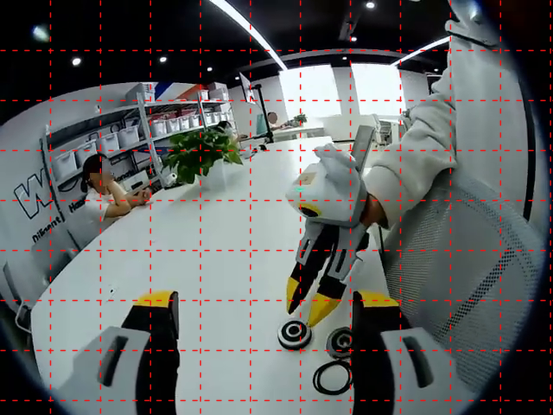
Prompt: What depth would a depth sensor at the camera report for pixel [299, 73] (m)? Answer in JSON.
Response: {"answer_m": 4.35}

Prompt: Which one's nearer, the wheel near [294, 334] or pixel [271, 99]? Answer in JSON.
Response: {"answer": "wheel near [294, 334]"}

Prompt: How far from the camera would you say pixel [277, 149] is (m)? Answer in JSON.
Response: {"answer_m": 1.43}

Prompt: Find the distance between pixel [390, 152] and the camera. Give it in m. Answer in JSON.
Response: {"answer_m": 0.22}

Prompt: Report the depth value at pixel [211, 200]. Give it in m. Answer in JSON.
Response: {"answer_m": 0.70}

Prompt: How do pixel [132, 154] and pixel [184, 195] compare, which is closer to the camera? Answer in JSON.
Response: {"answer": "pixel [184, 195]"}

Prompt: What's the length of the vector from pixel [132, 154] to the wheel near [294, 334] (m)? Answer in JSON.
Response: {"answer_m": 3.10}

